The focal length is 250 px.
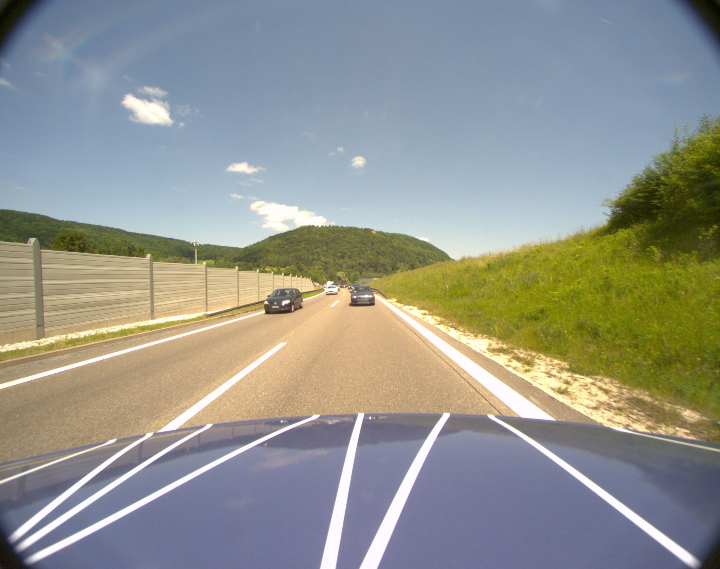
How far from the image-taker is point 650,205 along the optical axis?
1333 cm

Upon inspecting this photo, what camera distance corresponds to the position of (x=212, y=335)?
9312 millimetres

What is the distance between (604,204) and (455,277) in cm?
981

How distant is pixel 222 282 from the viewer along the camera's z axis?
1758 cm

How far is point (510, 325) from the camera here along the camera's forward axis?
8791mm

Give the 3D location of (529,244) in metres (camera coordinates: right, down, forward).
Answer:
(15.76, -4.07, 23.78)

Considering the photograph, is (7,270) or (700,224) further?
(700,224)

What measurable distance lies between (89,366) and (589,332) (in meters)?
12.0

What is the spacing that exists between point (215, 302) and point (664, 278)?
68.0ft

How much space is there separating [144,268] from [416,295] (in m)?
19.5

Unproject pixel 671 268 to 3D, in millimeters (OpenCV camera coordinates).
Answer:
(9256, -556, 7541)

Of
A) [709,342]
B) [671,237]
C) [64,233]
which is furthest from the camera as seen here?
[64,233]

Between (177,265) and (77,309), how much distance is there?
16.3 feet

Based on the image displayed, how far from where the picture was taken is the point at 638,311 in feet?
20.7

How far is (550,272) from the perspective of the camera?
44.3ft

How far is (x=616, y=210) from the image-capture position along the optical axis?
15693 millimetres

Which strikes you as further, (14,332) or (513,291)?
(513,291)

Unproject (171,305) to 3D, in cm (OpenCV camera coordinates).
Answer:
(-972, 92, 1293)

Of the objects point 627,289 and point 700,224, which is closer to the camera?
point 627,289

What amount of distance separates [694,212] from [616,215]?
9.39 metres

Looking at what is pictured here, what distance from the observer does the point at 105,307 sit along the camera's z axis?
9700 millimetres

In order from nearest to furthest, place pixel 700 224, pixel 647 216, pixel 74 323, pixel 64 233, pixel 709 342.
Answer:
pixel 709 342 → pixel 74 323 → pixel 700 224 → pixel 647 216 → pixel 64 233

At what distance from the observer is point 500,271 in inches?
771
